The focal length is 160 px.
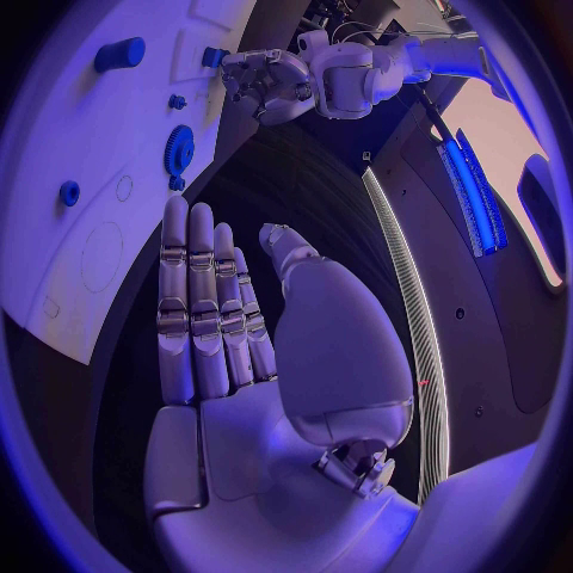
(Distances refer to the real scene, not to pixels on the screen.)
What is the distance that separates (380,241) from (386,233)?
9.52 inches

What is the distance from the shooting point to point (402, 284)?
4.244 ft

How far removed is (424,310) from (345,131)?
7.212 feet

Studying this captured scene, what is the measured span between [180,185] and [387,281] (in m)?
1.498

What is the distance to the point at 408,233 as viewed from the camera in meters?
1.316

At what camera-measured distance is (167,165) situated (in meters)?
0.166

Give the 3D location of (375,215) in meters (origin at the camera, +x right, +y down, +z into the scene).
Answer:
(1.202, -0.736, 1.788)

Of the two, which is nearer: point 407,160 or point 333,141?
point 407,160

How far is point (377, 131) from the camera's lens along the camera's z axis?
172.3 cm

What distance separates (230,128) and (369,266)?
117.5 cm

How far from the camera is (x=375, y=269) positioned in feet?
3.909

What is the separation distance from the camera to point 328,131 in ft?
6.294

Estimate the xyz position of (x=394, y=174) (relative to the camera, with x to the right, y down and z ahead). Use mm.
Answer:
(1452, -1157, 1581)

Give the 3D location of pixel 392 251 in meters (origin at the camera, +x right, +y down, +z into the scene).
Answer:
(1.198, -0.310, 1.493)

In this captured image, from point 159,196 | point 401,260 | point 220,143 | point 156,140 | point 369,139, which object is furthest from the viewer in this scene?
point 369,139

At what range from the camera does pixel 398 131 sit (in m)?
1.509

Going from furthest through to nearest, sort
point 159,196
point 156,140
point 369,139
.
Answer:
point 369,139
point 159,196
point 156,140

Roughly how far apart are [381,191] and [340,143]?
882 mm

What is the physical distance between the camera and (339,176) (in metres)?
1.675

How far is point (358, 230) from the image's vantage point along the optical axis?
130.0 cm

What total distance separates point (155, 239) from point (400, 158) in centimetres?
249.5

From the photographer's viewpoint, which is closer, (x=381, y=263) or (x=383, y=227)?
(x=381, y=263)
